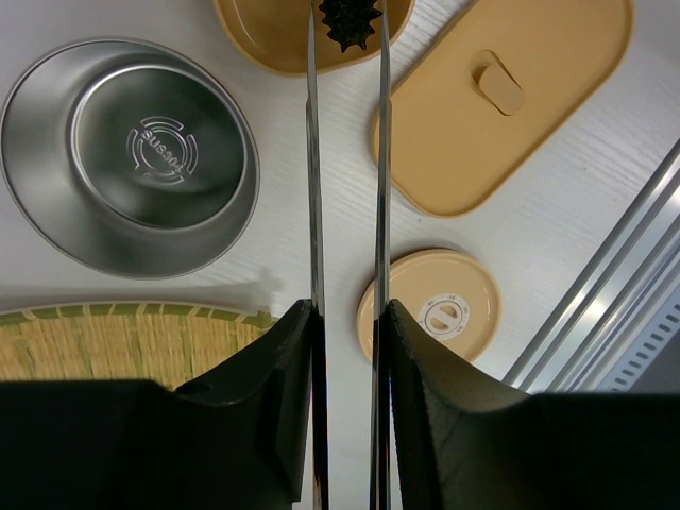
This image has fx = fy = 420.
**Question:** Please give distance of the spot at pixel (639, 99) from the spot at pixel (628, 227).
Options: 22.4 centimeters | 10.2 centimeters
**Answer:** 10.2 centimeters

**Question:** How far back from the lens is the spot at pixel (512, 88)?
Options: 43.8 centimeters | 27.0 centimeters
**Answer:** 27.0 centimeters

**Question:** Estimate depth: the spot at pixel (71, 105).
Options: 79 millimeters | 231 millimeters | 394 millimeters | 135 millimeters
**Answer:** 231 millimeters

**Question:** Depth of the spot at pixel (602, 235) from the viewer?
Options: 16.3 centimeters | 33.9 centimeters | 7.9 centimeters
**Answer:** 33.9 centimeters

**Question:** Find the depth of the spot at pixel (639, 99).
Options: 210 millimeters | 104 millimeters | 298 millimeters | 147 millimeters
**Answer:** 298 millimeters

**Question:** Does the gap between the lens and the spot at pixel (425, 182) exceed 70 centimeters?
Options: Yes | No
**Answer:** No

